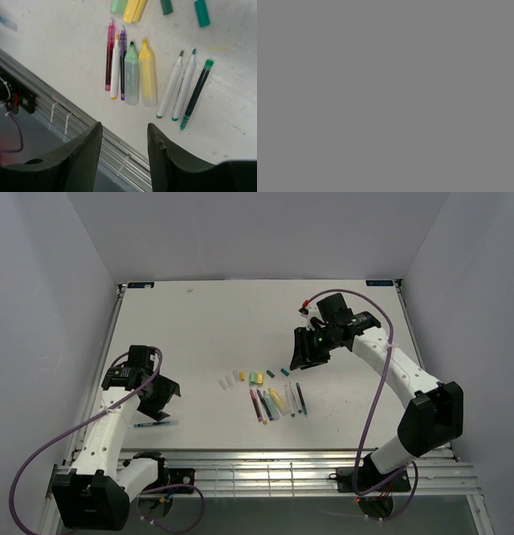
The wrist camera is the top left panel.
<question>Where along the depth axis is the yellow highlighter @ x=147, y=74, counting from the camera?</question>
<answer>28.7 centimetres.</answer>
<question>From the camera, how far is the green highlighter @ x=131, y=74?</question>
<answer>30.0 centimetres.</answer>
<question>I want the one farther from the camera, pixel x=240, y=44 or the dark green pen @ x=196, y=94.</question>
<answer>The dark green pen @ x=196, y=94.</answer>
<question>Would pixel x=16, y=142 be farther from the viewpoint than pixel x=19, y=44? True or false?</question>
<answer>True.</answer>
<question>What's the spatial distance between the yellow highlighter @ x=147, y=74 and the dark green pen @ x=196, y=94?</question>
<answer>7.7 centimetres.</answer>
